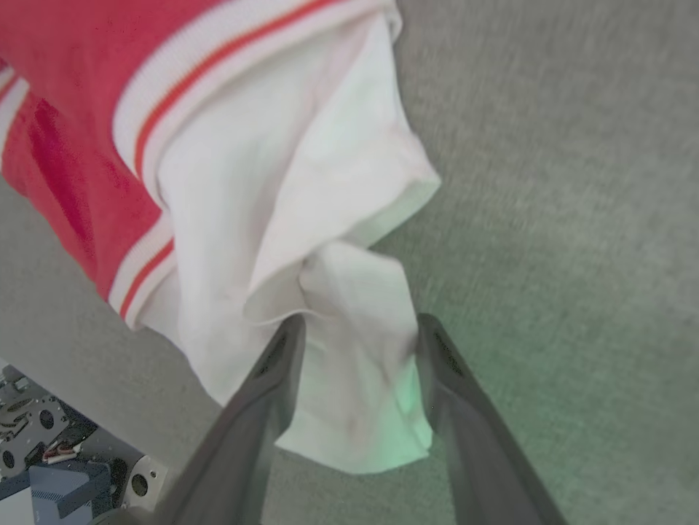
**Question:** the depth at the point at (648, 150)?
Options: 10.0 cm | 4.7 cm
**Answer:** 10.0 cm

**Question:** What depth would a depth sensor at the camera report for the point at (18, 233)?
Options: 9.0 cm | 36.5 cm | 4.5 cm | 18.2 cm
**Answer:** 18.2 cm

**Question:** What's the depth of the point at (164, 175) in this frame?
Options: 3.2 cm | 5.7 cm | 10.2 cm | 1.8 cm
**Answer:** 10.2 cm

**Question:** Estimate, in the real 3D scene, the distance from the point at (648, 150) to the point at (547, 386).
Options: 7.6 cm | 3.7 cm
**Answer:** 7.6 cm

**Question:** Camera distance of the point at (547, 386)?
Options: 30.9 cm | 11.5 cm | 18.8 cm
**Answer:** 11.5 cm

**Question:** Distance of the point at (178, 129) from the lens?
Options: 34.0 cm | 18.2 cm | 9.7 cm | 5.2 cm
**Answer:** 9.7 cm

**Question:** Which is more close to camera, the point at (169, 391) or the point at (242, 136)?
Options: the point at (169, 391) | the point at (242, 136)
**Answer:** the point at (242, 136)

